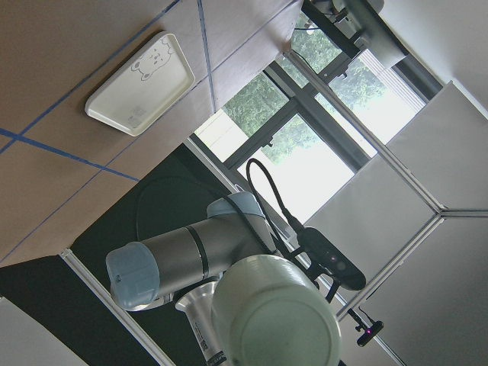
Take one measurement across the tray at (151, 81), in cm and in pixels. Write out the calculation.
Actual span ~ 22.1 cm
Edges: (107, 123), (182, 52)
Span in the image = sqrt((182 - 107)**2 + (123 - 52)**2) = 103 px
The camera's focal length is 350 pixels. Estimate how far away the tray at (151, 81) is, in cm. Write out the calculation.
Distance from the camera = focal length * actual span / span in the image = 350 * 22.1 / 103 = 75.1 cm
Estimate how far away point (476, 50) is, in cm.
221.1
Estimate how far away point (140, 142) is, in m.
1.035
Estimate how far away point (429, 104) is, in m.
2.586
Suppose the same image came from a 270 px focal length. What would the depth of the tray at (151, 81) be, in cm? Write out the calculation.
Distance from the camera = focal length * actual span / span in the image = 270 * 22.1 / 103 = 57.9 cm
